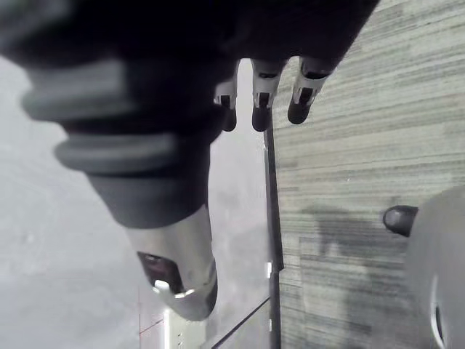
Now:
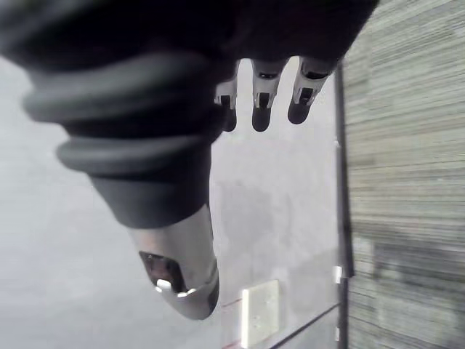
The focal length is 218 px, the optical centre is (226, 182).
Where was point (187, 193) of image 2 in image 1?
on the gripper
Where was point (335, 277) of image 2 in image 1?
[266, 272]
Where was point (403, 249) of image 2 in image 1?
[321, 242]
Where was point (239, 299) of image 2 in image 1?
[159, 321]
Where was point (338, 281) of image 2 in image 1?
[269, 276]
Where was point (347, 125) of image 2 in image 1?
[275, 130]
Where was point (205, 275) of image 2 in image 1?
on the gripper
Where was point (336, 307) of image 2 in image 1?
[268, 301]
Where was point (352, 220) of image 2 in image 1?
[280, 218]
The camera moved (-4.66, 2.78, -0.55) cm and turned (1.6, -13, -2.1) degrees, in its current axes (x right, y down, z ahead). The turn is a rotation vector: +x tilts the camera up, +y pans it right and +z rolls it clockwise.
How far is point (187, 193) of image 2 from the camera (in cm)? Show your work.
Same point in image 1: it moves with the camera, so can't triangulate
Depth ≈ 6.0 cm
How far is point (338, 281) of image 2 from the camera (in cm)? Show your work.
Same point in image 1: (269, 276)
Lens distortion: small
Corrected for the turn = (269, 276) rotated by (-1.6, 13, 2.1) degrees = (321, 293)
Parallax in x = 321 - 338 = -17 px
Pixels from centre = 321 - 226 = 95 px
Depth = (focal length · move right - pixels from centre · move ahead) / parallax = (218 · (-4.66) - 95 · (-0.55)) / (-17) = (-1015.88 - (-52.25)) / (-17) = -963.63 / (-17) = 56.7 cm
